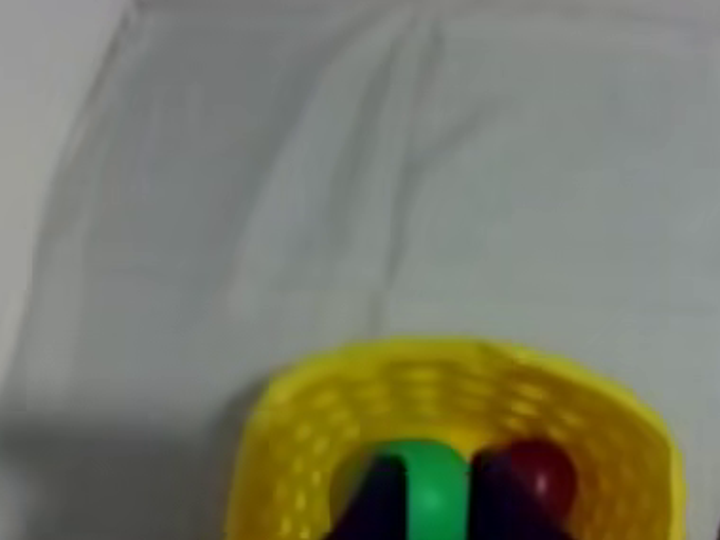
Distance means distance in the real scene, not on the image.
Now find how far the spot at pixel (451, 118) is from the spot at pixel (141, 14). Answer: 31.7 centimetres
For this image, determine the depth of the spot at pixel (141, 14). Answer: 63.1 centimetres
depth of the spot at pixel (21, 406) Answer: 47.7 centimetres
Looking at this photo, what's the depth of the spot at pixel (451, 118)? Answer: 52.6 centimetres
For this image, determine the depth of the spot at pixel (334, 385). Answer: 34.5 centimetres
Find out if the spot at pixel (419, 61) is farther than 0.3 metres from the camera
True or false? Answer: True
